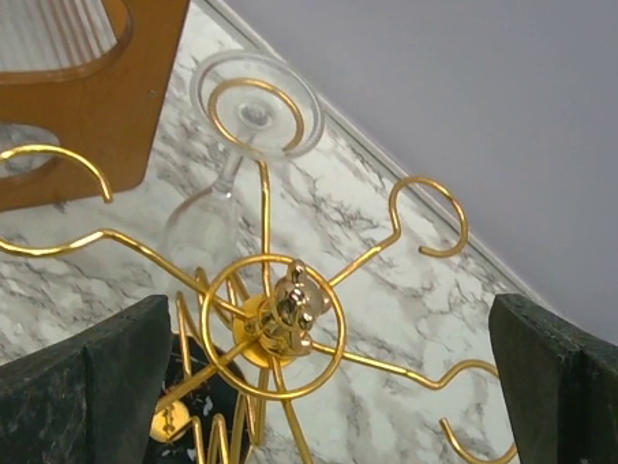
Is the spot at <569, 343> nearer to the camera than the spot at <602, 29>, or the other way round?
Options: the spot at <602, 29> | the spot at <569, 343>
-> the spot at <569, 343>
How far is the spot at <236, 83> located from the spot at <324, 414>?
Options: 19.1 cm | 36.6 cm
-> 36.6 cm
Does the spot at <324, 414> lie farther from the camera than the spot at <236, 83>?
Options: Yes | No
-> Yes
